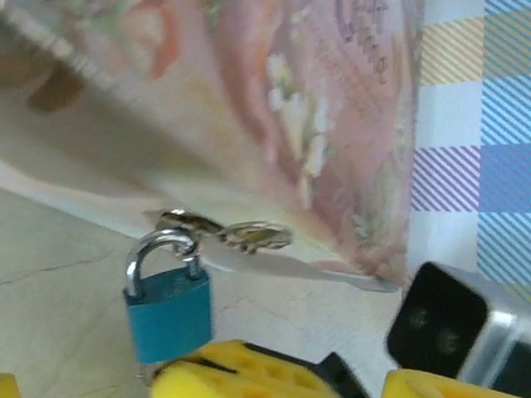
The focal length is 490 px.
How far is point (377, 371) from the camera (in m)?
0.514
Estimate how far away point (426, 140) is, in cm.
67.5
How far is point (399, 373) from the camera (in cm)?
8.6
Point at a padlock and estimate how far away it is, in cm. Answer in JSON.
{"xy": [168, 303], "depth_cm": 13.2}
